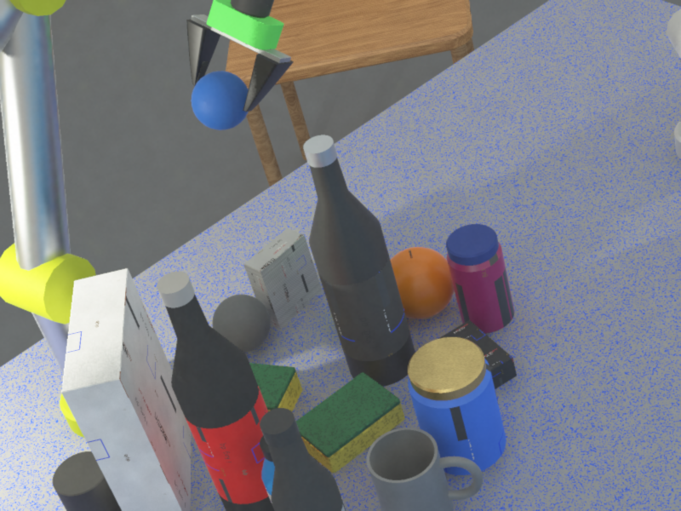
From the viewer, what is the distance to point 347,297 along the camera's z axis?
4.616 feet

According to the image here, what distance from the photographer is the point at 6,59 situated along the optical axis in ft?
4.33

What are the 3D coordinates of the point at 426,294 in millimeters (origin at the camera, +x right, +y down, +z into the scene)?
(94, 43, 1506)

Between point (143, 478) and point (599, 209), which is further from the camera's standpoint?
point (599, 209)

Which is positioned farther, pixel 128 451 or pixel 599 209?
pixel 599 209

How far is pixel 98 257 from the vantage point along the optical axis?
286.1 cm

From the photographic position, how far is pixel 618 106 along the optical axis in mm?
1782

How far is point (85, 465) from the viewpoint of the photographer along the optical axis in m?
1.41

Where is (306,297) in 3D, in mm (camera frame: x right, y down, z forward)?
(-40, 50, 1614)

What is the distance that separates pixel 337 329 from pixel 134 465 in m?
0.27

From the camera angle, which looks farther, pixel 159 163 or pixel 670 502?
pixel 159 163

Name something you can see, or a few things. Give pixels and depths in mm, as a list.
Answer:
- box [126, 396]: 1273 mm
- jar [479, 277]: 1454 mm

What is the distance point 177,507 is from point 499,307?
40.6cm

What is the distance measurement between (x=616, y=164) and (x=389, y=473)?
55.8 centimetres

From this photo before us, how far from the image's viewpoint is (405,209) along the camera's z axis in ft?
5.63

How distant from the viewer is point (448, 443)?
52.36 inches

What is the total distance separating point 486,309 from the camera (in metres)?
1.48

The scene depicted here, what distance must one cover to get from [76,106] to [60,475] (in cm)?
207.7
